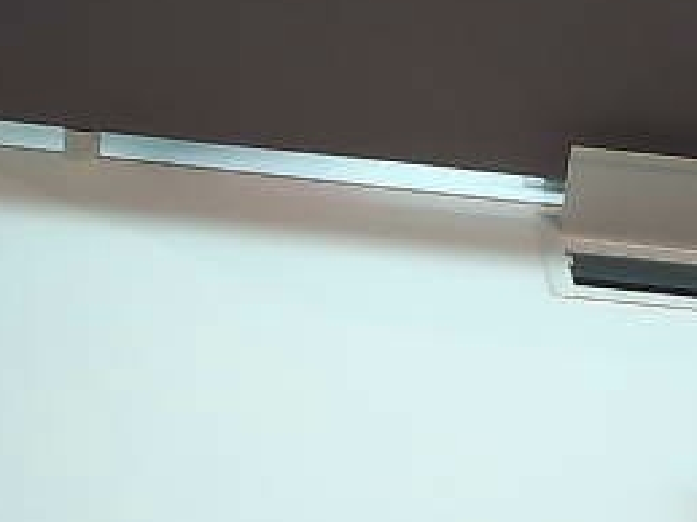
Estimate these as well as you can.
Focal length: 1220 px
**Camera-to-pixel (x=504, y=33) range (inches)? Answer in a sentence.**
In camera coordinates, pixel (x=504, y=33) has a depth of 30.0 inches.

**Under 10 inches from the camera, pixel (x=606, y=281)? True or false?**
False

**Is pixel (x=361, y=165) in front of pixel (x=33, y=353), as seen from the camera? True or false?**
False

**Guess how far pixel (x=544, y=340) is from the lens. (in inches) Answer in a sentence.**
From where the picture was taken, pixel (x=544, y=340) is about 24.2 inches away.

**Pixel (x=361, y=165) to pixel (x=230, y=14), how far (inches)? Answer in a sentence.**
Going straight from pixel (x=361, y=165) to pixel (x=230, y=14) covers 5.5 inches.

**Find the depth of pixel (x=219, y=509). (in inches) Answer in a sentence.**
The camera is separated from pixel (x=219, y=509) by 17.9 inches.

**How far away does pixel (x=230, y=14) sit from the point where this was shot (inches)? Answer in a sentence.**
The distance between the lens and pixel (x=230, y=14) is 30.4 inches.

